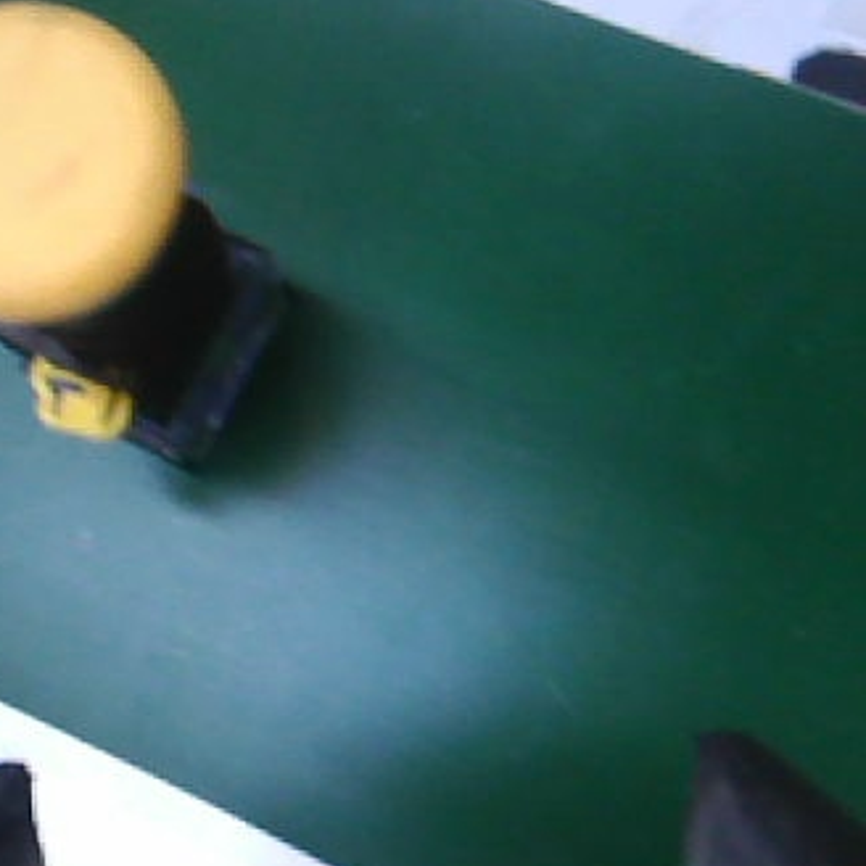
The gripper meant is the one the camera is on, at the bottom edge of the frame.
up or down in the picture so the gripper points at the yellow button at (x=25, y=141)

up

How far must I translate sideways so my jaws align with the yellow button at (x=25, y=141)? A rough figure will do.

left by 37 millimeters

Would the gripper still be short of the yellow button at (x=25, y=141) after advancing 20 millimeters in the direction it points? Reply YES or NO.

YES

